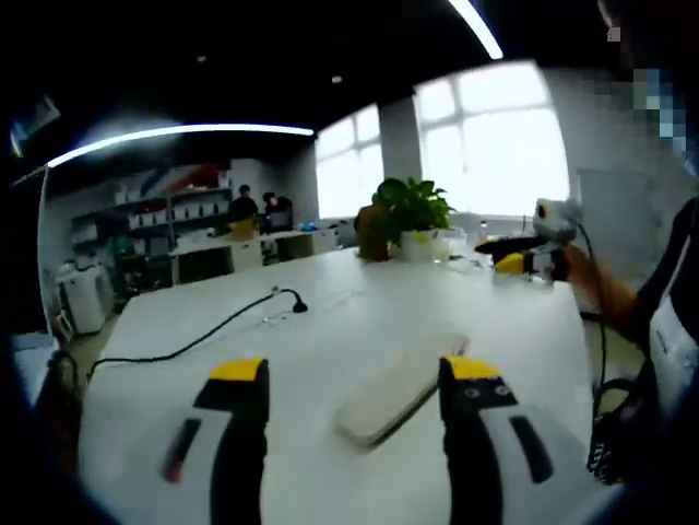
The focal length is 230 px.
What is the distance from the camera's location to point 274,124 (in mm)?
3293

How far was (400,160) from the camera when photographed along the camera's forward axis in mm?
2790

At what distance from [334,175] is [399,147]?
4.706 ft

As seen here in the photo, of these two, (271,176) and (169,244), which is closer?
(169,244)

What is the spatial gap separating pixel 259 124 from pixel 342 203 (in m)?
2.055

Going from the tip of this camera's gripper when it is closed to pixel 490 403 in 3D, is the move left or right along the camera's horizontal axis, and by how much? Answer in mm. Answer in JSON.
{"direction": "right", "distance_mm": 53}

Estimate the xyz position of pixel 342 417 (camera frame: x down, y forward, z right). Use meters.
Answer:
(0.180, 0.217, -0.016)

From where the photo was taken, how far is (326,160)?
3.935 m

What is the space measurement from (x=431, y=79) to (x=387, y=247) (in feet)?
8.483

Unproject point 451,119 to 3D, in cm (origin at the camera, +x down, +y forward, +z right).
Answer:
(-163.5, 214.7, 111.8)

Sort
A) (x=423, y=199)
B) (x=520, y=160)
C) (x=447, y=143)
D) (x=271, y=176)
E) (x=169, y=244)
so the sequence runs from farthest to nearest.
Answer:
1. (x=271, y=176)
2. (x=169, y=244)
3. (x=447, y=143)
4. (x=520, y=160)
5. (x=423, y=199)

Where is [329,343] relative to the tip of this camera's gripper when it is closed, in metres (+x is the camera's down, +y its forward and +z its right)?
(0.098, 0.258, -0.045)

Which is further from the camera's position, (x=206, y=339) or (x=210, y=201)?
(x=210, y=201)

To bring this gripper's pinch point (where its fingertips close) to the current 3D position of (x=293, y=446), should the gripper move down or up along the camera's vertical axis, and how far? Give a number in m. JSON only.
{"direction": "down", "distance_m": 0.142}

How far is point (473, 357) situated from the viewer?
302 mm

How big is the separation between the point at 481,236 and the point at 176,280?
3.249m

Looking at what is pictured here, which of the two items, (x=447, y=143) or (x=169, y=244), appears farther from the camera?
(x=169, y=244)

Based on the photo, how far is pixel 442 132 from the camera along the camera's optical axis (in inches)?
89.99

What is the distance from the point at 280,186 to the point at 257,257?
9.352ft

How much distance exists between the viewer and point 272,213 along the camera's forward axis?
10.994 feet

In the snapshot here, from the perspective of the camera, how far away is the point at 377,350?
1.169ft

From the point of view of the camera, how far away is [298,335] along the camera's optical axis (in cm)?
41.5

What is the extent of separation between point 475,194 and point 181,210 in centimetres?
491.3

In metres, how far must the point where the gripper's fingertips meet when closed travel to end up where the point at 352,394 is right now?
0.179

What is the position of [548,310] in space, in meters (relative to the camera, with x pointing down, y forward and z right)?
(0.119, 0.388, 0.456)

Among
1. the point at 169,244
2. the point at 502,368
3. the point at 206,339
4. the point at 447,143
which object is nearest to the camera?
the point at 502,368

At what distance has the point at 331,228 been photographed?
3472 millimetres
